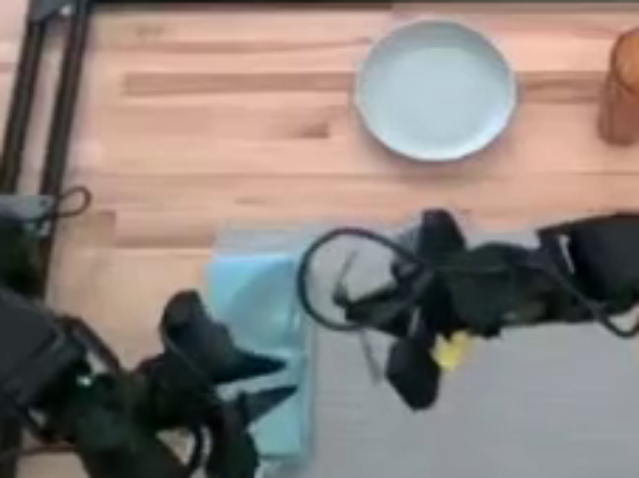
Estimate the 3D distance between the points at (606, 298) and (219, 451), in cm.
34.3
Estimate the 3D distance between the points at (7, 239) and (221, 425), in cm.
30.3
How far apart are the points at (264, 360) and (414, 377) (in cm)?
17.5
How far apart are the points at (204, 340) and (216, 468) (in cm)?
10.8
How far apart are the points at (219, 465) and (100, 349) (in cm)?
14.1
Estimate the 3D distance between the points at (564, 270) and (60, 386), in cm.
40.6
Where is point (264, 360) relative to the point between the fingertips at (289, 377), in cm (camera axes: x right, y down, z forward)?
-2.3, -1.8, -0.8
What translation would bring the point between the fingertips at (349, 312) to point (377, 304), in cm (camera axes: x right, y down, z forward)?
2.7, -1.1, -1.4
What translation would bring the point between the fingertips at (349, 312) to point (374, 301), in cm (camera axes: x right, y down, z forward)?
2.4, -1.4, -1.6
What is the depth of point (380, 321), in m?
0.831
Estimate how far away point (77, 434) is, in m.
0.691
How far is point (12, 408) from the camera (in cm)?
68.2
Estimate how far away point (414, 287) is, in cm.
74.0
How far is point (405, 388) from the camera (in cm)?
74.8
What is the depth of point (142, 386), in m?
0.749
